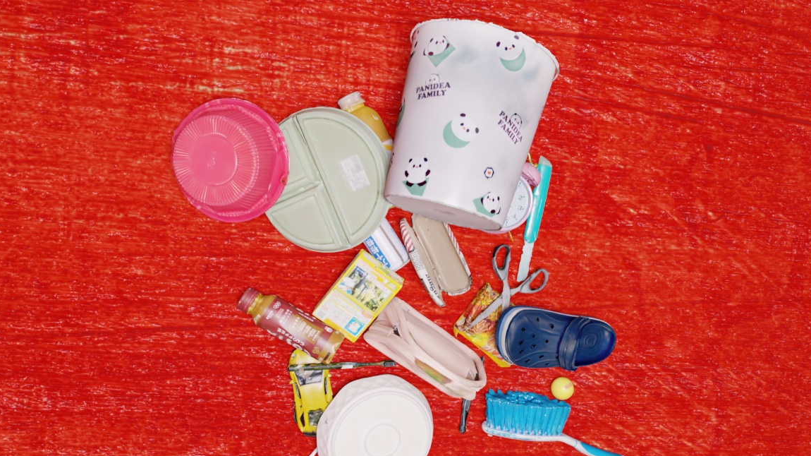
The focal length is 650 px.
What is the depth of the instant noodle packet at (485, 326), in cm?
112.5
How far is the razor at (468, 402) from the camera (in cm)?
114.0
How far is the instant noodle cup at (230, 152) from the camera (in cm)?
98.6
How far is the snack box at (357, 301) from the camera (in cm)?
106.1
